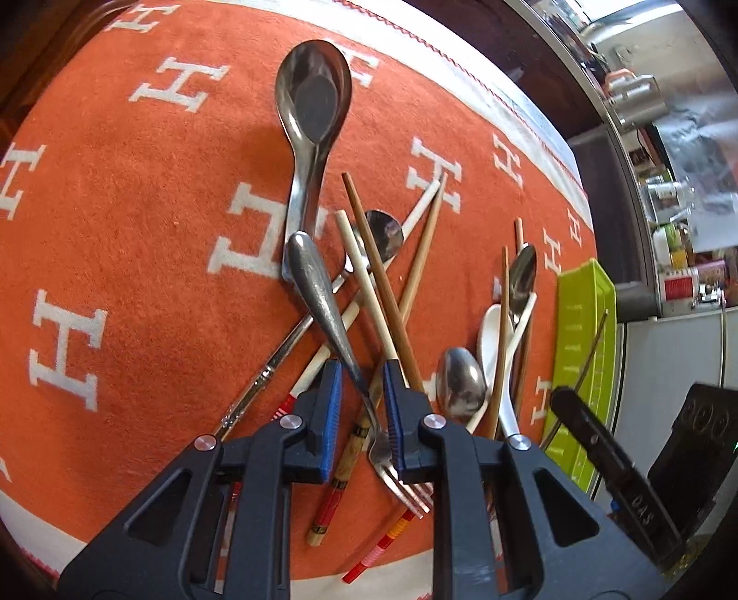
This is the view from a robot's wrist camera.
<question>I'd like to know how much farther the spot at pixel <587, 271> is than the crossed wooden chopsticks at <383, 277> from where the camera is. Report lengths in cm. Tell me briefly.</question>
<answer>by 8.4 cm</answer>
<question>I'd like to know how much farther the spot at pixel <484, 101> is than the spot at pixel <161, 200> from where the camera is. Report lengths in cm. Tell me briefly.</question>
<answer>by 13.5 cm</answer>
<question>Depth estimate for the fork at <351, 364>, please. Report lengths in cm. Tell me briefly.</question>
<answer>I'd say 11.9 cm.</answer>
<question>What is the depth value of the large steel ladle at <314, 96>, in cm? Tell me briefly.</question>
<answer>Somewhere near 11.7 cm.</answer>
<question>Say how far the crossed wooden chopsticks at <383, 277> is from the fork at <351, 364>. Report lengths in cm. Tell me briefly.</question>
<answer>It comes to 4.2 cm.</answer>
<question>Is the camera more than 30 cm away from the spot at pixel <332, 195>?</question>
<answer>no</answer>
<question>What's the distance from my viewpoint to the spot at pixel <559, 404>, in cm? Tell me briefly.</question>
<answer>About 12.8 cm from the camera.</answer>
